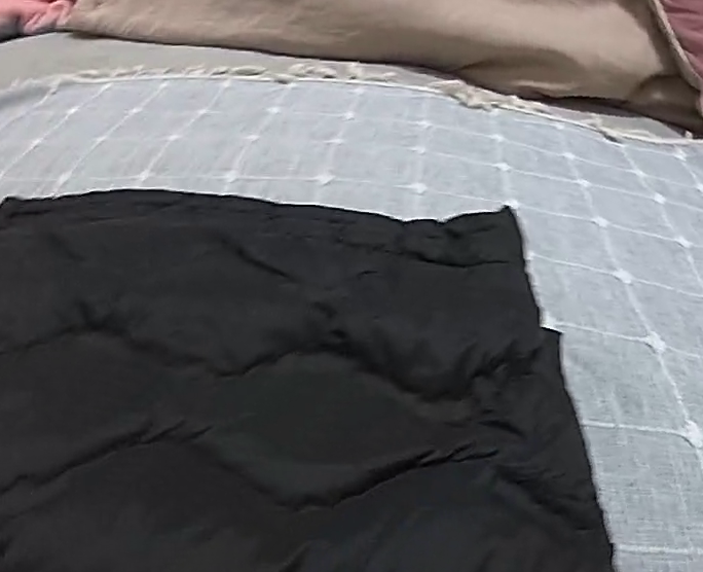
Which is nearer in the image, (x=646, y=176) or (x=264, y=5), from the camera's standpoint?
(x=646, y=176)

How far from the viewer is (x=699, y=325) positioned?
349 mm

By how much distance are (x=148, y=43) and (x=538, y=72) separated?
0.507 metres

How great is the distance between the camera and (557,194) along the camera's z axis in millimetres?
487

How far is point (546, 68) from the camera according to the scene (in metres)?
0.693

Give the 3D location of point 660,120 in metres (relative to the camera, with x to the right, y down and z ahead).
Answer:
(0.366, -0.223, 0.710)

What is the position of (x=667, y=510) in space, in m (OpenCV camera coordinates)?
(0.132, 0.090, 0.230)

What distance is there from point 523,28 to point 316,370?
594 mm

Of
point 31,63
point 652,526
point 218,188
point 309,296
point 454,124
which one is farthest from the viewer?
point 31,63

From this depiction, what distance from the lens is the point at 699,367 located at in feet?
1.026

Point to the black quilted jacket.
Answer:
(106, 464)

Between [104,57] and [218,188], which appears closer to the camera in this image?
[218,188]

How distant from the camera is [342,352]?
261 mm

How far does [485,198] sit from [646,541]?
29.5 cm

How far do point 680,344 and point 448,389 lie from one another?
172 mm

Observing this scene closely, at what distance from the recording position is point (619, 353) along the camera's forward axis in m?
0.316

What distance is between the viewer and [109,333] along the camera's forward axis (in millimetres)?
264

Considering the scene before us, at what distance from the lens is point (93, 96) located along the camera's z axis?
61.8 centimetres
